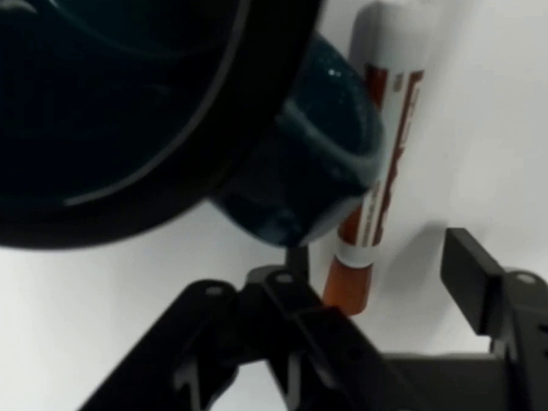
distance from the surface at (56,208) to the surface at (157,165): 19 millimeters
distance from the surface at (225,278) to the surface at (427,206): 90 millimeters
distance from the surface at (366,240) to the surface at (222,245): 62 millimeters
